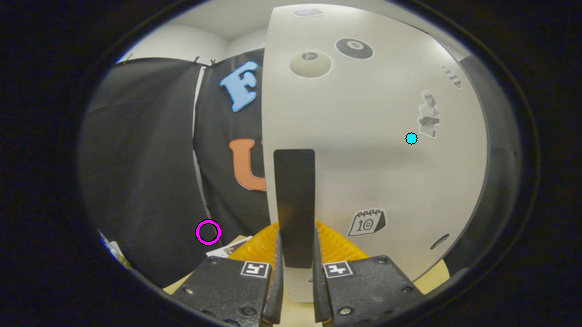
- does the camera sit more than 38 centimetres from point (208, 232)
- Yep
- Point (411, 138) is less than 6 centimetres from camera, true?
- Nope
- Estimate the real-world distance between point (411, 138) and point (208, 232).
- Approximately 116.2 centimetres
